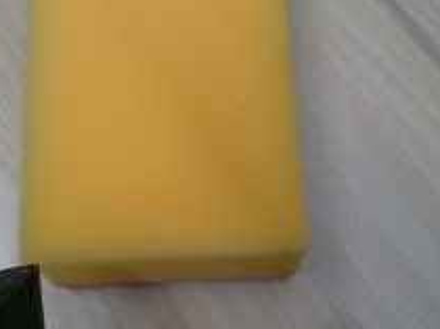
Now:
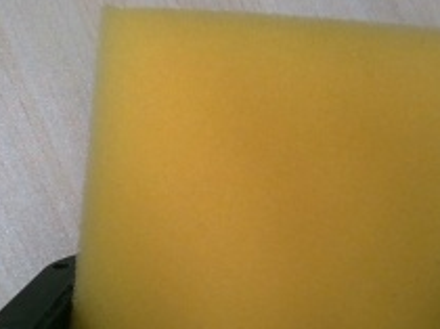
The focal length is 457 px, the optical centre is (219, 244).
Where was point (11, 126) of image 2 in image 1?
out of view
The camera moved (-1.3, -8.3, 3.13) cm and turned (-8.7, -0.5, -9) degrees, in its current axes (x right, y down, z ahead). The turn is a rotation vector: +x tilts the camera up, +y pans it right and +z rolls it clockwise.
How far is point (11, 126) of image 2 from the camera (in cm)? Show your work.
Match in image 1: out of view, so can't triangulate
Depth ≈ 10.9 cm
